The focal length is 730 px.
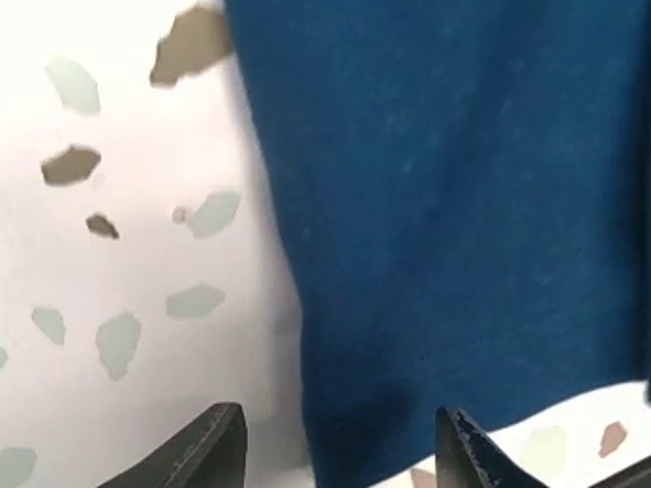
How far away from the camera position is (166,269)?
0.15 metres

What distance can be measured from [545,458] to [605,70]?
9.9 centimetres

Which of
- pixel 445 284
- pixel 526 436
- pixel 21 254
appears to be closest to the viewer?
pixel 21 254

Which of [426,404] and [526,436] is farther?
[526,436]

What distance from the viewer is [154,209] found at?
0.14 m

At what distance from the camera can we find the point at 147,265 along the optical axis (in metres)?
0.14

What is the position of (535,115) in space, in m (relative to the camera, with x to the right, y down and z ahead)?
(0.045, -0.027, 0.156)

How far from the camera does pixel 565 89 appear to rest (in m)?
0.15

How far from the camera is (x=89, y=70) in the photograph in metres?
0.13

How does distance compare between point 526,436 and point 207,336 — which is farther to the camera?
point 526,436

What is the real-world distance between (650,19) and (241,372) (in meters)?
0.12

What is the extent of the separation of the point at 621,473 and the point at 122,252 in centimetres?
14.7

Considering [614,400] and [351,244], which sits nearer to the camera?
[351,244]

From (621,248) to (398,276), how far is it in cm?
5.6

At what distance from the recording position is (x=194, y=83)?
13.8cm

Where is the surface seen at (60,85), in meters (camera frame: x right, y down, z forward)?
(-0.046, -0.027, 0.133)

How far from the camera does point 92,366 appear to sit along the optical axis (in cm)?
14.8

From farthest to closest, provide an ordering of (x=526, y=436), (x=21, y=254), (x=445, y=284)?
(x=526, y=436) → (x=445, y=284) → (x=21, y=254)

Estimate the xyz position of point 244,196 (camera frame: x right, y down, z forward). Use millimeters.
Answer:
(-16, -9, 147)

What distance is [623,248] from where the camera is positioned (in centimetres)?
17.0

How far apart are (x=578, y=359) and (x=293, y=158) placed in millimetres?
84

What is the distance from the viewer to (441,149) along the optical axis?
15.3 centimetres
